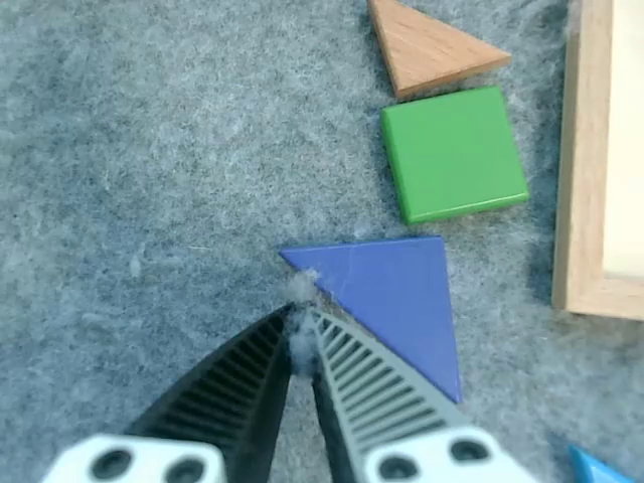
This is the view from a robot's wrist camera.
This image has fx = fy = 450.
need width of the green square
A) 5 centimetres
B) 4 centimetres
C) 1 centimetre
D) 2 centimetres
Answer:
B
Between the green square seen at 453,153 and the dark blue triangle seen at 389,282, what's the distance?
A) 1 centimetre
B) 2 centimetres
C) 4 centimetres
Answer:
C
How far does the camera sit from the tan triangle seen at 428,54?
A) 28 centimetres
B) 118 centimetres
C) 57 centimetres
D) 13 centimetres
Answer:
D
